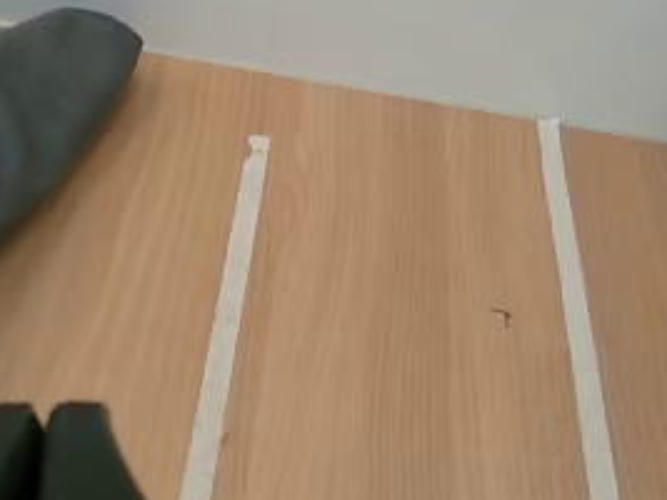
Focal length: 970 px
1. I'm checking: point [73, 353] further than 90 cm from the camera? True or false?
False.
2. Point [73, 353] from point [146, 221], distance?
About 8.8 cm.
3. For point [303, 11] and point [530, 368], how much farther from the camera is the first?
About 7.3 cm.
